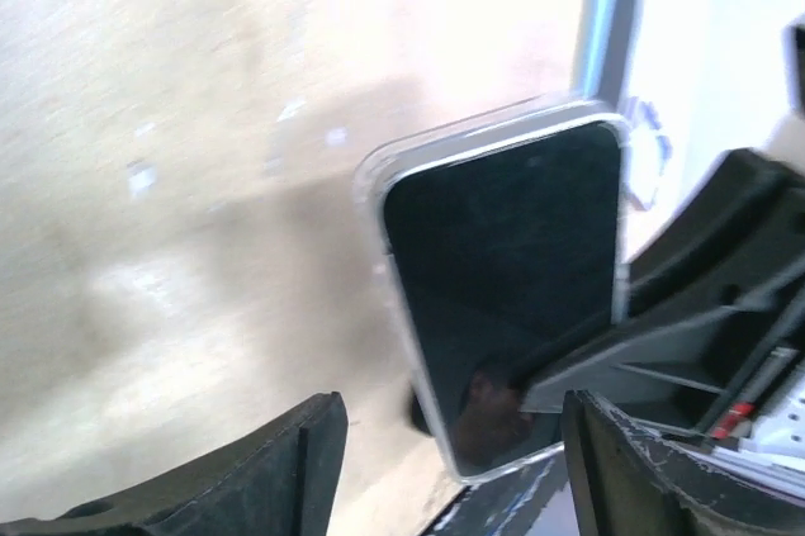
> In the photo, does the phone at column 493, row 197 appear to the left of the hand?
nope
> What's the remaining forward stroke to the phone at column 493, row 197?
37 millimetres
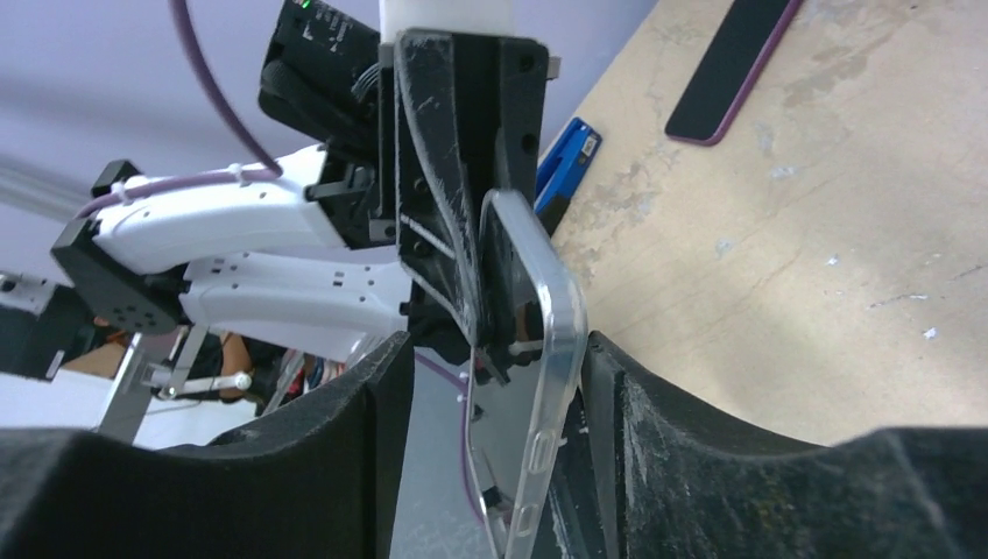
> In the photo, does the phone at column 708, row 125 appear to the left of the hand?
nope
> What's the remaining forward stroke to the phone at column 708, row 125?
306 millimetres
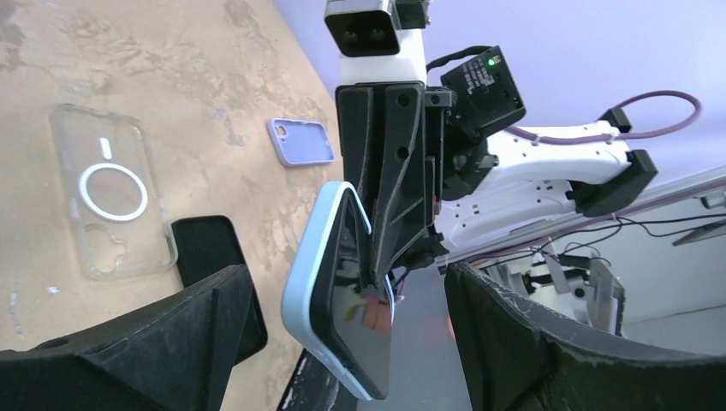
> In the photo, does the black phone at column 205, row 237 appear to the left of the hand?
yep
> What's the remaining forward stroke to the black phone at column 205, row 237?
154 millimetres
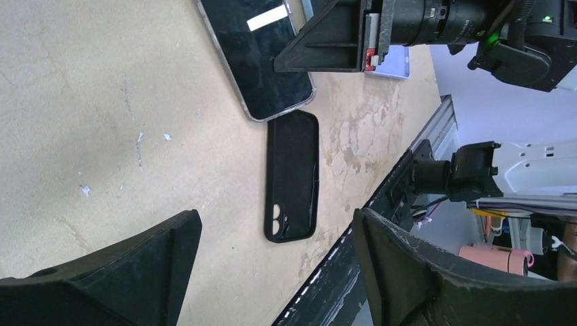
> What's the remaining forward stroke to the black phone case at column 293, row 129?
182 millimetres
